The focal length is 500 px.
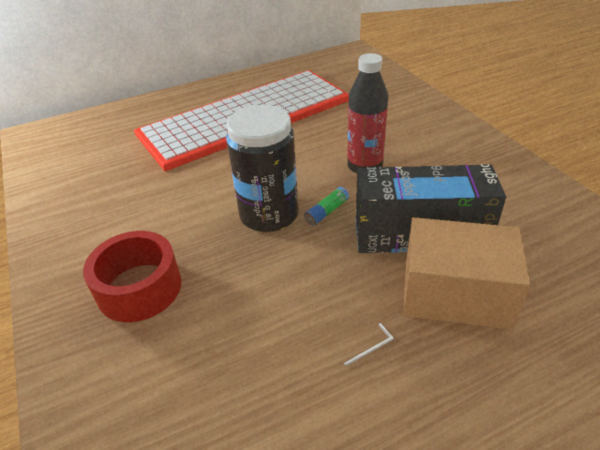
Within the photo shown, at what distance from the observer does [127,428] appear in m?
0.47

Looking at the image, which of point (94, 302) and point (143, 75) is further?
point (143, 75)

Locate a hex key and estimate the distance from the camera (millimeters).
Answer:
(373,348), 517 millimeters

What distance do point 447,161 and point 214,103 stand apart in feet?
1.36

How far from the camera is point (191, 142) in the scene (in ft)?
2.62

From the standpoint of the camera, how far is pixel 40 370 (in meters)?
0.52

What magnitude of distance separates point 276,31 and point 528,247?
681mm

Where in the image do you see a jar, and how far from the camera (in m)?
(263, 167), 0.583 m

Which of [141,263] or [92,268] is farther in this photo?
[141,263]

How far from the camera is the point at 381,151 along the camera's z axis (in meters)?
0.72

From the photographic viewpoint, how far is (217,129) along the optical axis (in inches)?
32.38

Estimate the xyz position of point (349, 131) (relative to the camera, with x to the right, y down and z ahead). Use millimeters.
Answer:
(70, -133, 715)

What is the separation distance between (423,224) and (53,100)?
73.3 centimetres

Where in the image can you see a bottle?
(367, 115)

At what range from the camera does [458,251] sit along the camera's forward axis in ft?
1.70

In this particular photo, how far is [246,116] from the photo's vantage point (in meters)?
0.59

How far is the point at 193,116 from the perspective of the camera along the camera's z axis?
0.86 m

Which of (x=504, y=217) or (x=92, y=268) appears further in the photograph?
(x=504, y=217)

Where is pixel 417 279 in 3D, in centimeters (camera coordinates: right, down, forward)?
(11.9, 5.5, 50.6)

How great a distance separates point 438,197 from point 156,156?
444 mm
